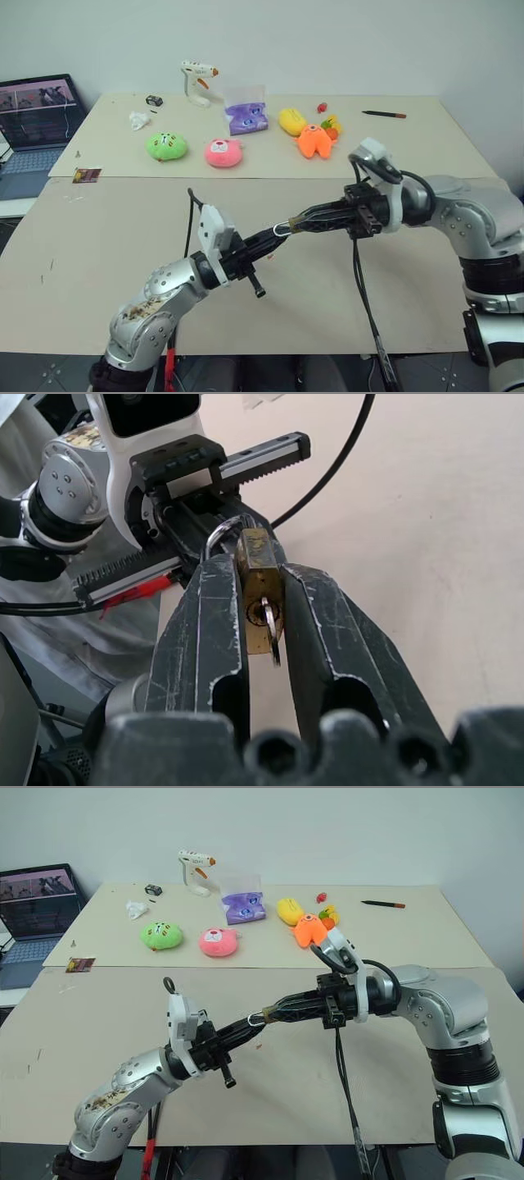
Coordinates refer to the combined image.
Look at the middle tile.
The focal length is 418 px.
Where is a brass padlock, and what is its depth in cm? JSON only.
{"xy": [260, 583], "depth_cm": 9.4}
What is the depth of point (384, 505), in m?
0.326
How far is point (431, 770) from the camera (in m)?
0.050
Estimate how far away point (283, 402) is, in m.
0.518
